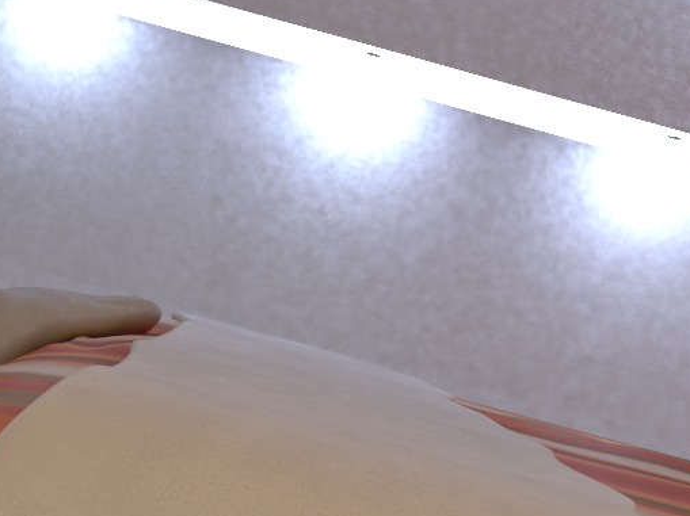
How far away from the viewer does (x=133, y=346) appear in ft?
3.90

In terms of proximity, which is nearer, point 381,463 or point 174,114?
point 381,463

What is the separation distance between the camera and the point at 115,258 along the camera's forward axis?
12.2 ft

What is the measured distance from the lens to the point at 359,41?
3582 mm

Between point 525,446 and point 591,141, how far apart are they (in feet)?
8.81

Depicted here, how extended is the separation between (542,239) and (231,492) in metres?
3.17

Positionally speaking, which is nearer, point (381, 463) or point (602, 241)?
point (381, 463)

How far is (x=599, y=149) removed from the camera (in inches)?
152

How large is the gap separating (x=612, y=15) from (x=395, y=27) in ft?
2.08

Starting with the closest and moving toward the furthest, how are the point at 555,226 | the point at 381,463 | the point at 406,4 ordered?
the point at 381,463
the point at 406,4
the point at 555,226

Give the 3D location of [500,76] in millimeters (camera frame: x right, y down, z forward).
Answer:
(452, -527, 3614)

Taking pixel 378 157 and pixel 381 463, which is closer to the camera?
pixel 381 463

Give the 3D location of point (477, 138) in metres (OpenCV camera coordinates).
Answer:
(0.41, -0.37, 3.83)

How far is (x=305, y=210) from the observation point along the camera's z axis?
3780 millimetres

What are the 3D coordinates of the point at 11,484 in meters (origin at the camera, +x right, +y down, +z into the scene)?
(-0.20, 0.14, 0.70)

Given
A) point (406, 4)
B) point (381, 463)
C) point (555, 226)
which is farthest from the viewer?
point (555, 226)

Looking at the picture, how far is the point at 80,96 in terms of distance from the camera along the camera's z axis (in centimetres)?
373

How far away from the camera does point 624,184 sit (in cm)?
386

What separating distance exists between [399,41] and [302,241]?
2.21 ft

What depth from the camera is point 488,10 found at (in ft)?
11.9

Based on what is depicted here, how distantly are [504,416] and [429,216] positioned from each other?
1635 millimetres

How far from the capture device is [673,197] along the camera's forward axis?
3872mm

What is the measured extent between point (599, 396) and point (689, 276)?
18.3 inches
